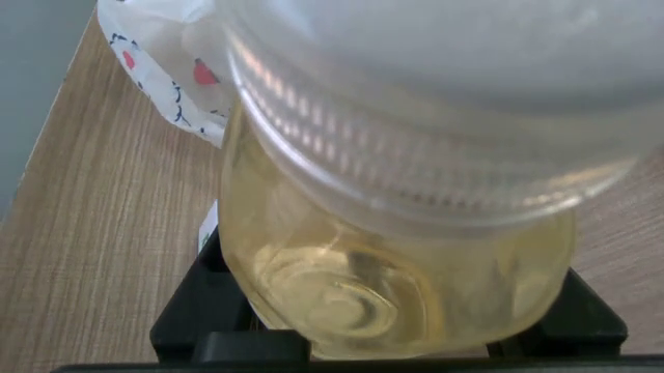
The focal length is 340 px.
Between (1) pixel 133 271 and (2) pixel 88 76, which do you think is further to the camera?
(2) pixel 88 76

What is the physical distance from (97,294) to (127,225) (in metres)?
0.045

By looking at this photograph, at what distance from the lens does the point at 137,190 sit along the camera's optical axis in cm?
22.8

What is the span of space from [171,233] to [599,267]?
0.378 m

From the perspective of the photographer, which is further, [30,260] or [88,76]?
[88,76]

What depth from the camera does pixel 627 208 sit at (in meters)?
0.314

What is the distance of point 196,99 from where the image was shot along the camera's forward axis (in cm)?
29.4

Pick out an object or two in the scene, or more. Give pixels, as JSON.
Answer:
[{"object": "bottle", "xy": [394, 259]}]

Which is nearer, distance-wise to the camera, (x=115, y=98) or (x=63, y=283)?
(x=63, y=283)

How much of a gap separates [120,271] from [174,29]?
182 millimetres

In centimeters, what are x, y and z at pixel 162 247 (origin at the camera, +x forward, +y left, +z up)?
(21.5, 10.8, -4.0)

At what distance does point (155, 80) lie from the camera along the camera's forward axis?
0.744 feet

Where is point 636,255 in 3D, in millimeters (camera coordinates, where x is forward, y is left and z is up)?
(303, -272, -64)

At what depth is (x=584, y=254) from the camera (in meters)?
0.336

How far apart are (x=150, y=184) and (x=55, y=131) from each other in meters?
0.069

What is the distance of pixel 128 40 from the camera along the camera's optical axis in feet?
0.741

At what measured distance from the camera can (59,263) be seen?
184mm

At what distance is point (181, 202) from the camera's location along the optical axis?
0.238m
